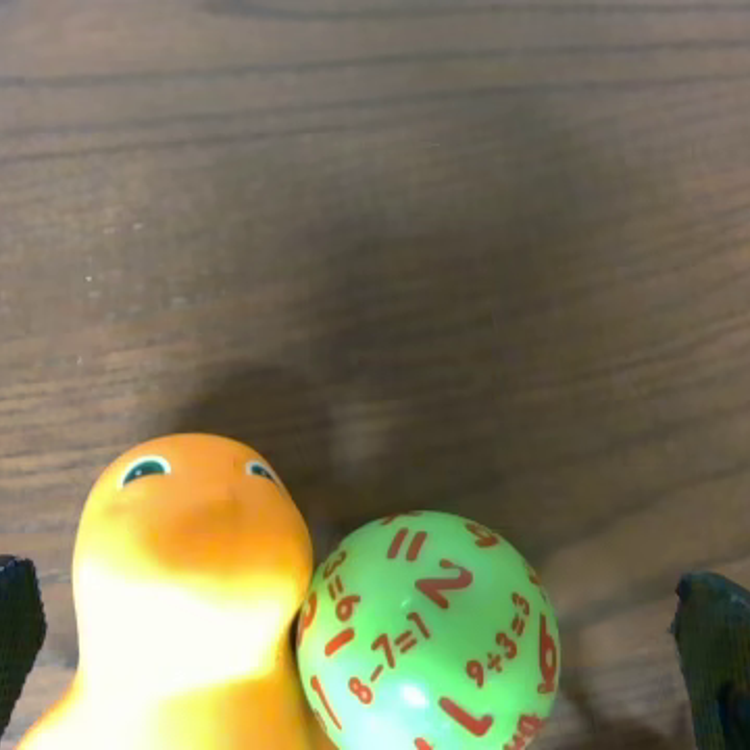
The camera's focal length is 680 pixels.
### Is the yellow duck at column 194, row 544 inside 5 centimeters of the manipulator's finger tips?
Nope

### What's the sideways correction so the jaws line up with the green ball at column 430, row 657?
Right by 1.7 centimeters

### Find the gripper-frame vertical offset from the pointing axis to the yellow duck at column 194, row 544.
Down by 2.8 centimeters

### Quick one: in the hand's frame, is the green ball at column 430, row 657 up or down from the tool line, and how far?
Down by 4.4 centimeters

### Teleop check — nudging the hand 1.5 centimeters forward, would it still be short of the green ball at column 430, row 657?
Yep

